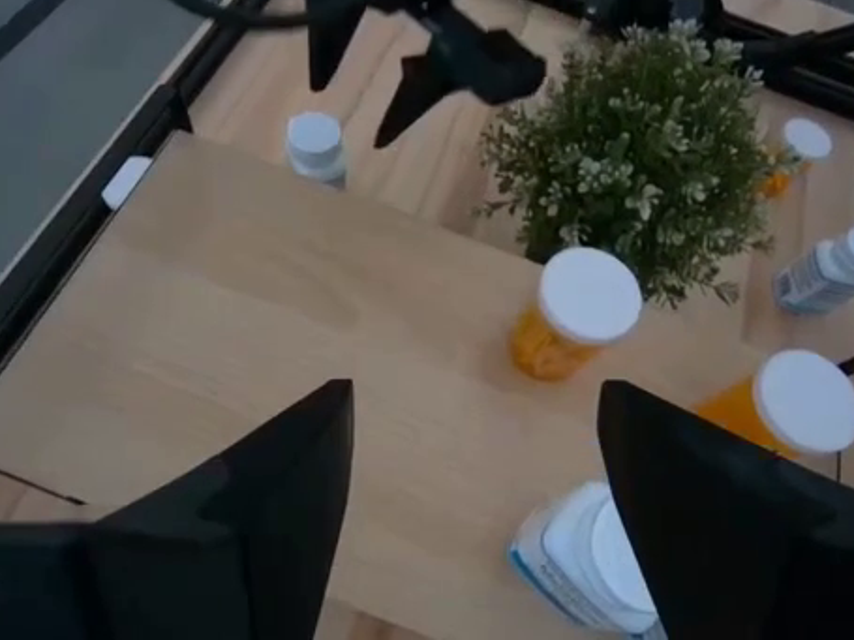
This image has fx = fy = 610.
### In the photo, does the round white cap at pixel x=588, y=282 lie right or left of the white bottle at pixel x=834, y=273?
Left.

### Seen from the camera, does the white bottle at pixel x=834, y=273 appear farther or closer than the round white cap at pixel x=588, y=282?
Farther.

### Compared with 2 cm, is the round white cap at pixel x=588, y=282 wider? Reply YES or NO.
YES.

